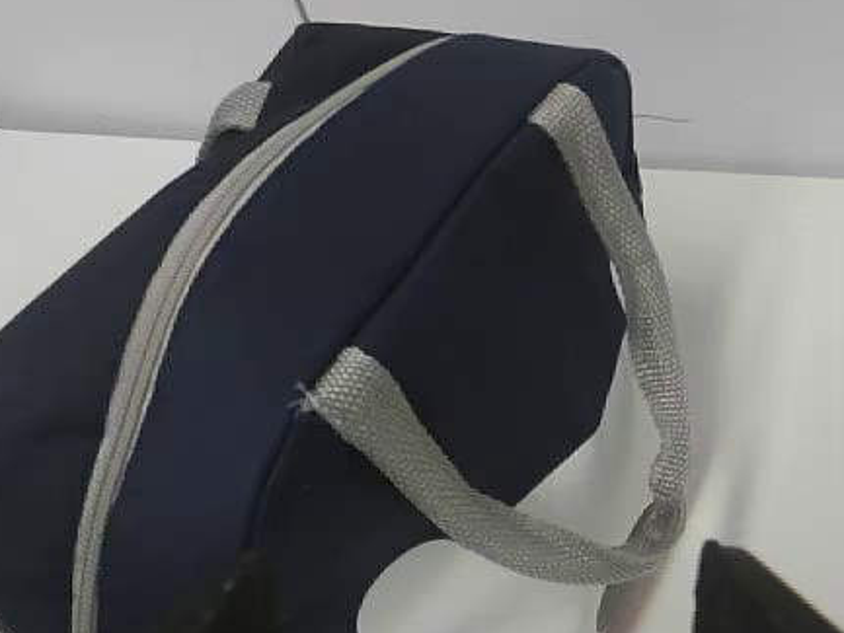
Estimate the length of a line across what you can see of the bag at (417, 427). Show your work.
Actual size ≈ 18.3 cm
Opposite edges: (117, 230), (643, 576)
Size in the image = √((643 - 117)² + (576 - 230)²) = 630 px
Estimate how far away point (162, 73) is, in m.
0.694
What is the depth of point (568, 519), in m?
0.320
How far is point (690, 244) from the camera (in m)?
0.524
